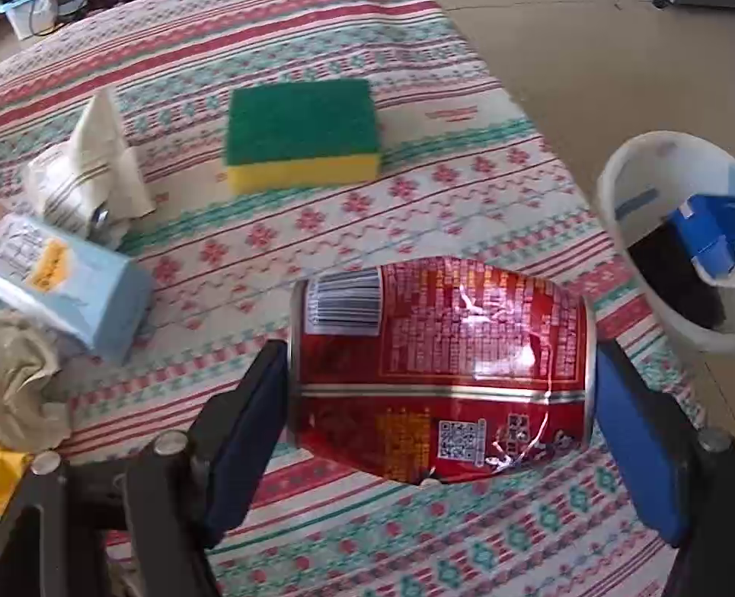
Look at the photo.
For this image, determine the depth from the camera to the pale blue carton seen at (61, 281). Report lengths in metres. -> 0.20
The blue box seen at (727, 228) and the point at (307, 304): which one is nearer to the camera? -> point at (307, 304)
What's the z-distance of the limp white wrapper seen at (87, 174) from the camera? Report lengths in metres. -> 0.22
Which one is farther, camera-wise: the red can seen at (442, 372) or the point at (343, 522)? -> point at (343, 522)
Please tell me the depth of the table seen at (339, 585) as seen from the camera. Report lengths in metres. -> 0.18
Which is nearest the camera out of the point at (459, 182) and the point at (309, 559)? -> point at (309, 559)
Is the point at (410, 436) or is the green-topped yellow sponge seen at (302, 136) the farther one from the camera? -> green-topped yellow sponge seen at (302, 136)
